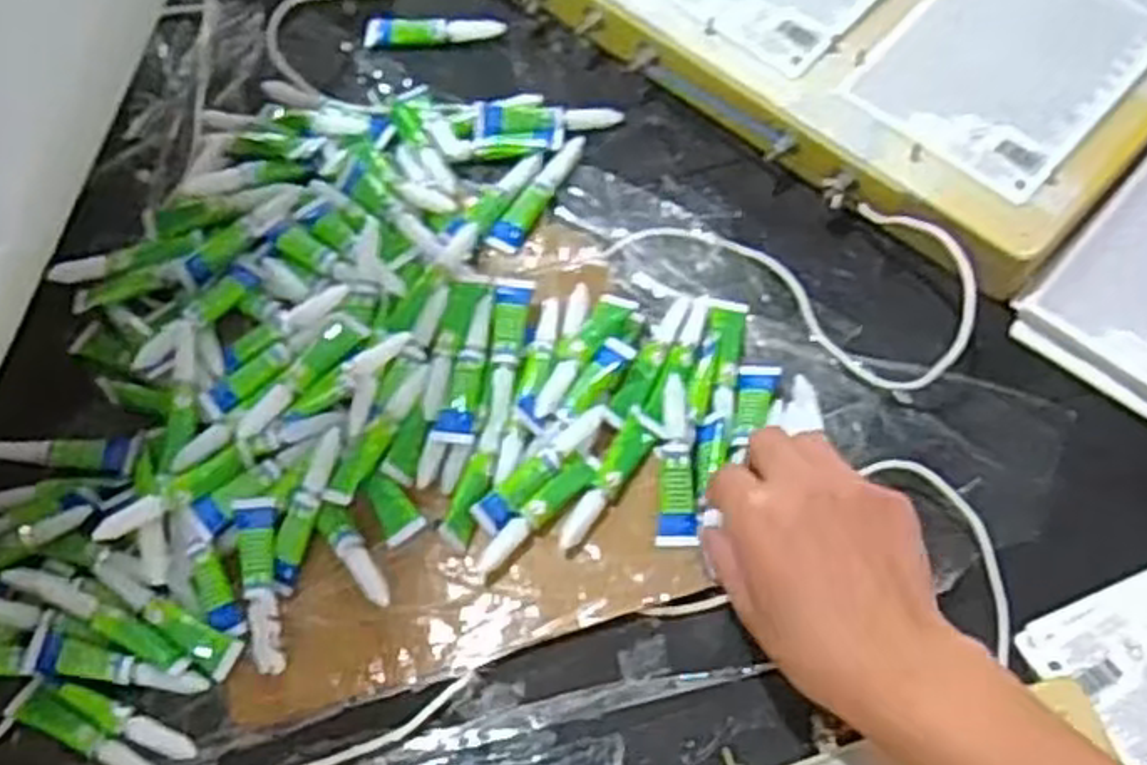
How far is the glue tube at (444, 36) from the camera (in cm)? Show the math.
Endpoints: (363, 33), (505, 33)
True span ≈ 8.5 cm
Span in pixels = 505 - 363 = 142 px
Focal length ≈ 1080 px
Depth = focal length * true span / span in pixels = 1080 * 8.5 / 142 = 64.6 cm
